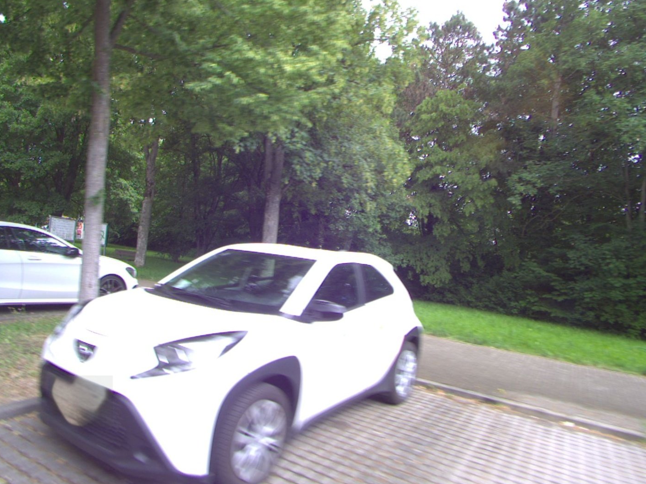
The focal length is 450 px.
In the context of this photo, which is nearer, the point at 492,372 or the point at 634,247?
the point at 492,372

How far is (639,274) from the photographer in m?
18.0

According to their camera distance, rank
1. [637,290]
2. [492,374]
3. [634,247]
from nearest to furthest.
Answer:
[492,374]
[637,290]
[634,247]

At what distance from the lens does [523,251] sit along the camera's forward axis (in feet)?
87.8

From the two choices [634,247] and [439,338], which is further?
[634,247]

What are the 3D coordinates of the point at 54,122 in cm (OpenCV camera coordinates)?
(-1280, -552, 2140)

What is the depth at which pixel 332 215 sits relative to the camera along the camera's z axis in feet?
62.7

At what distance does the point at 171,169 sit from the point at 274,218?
686 inches

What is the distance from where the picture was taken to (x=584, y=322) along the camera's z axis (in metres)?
20.0

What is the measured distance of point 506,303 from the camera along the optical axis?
22449mm

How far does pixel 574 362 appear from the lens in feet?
26.1

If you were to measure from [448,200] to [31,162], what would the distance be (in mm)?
22288

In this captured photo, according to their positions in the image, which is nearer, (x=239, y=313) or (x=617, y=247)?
(x=239, y=313)

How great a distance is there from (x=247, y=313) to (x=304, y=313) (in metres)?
0.42

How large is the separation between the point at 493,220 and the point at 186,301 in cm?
2106

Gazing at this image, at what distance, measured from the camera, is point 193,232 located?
3242 centimetres

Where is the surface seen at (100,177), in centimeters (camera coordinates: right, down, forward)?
(-273, -76, 551)

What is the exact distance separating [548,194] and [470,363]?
18.0m

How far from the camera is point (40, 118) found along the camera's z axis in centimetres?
2153

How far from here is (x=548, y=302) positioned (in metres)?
21.4

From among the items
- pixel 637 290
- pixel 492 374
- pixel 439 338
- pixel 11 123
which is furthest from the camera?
pixel 11 123

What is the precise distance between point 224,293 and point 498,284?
20.9 metres

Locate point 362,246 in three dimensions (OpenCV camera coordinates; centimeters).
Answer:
(190, 24, 2213)
